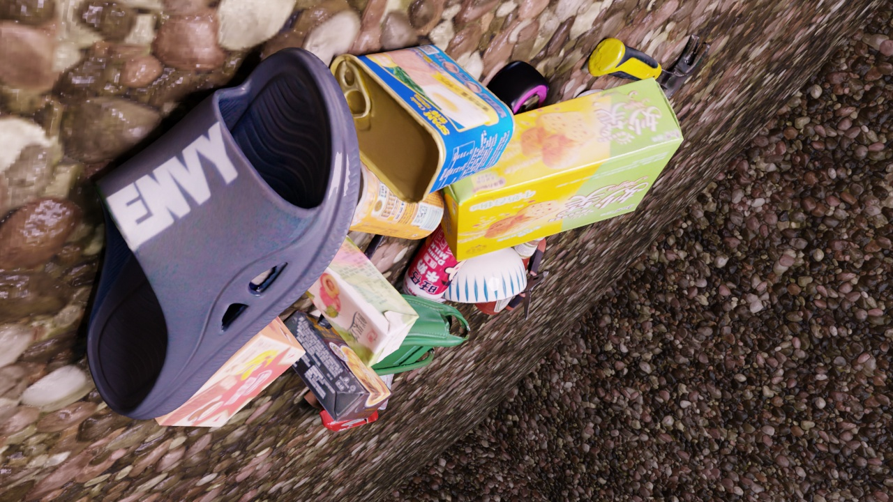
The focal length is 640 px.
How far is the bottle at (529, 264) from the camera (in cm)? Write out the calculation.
Edges: (477, 308), (546, 239)
Real size across the view: about 15.5 cm
Size in the image = sqrt((546 - 477)^2 + (308 - 239)^2) = 98 px
Distance = focal length * real size / size in the image = 640 * 15.5 / 98 = 101.2 cm
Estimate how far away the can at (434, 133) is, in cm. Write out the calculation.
Edges: (370, 54), (420, 201)
Real size across the view: about 10.2 cm
Size in the image = sqrt((420 - 370)^2 + (201 - 54)^2) = 155 px
Distance = focal length * real size / size in the image = 640 * 10.2 / 155 = 42.1 cm
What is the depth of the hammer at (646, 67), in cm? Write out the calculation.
Edges: (587, 62), (704, 57)
Real size across the view: about 14.7 cm
Size in the image = sqrt((704 - 587)^2 + (62 - 57)^2) = 117 px
Distance = focal length * real size / size in the image = 640 * 14.7 / 117 = 80.4 cm
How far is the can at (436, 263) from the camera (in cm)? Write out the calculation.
Edges: (441, 226), (406, 293)
Real size across the view: about 8.9 cm
Size in the image = sqrt((441 - 406)^2 + (293 - 226)^2) = 76 px
Distance = focal length * real size / size in the image = 640 * 8.9 / 76 = 74.9 cm
